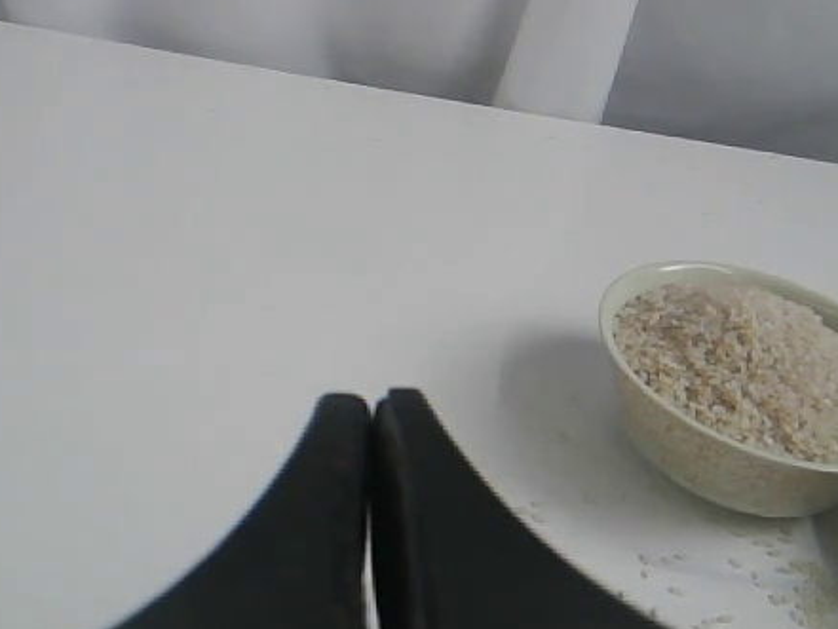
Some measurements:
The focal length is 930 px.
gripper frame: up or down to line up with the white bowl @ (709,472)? Down
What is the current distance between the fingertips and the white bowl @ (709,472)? About 26.1 centimetres
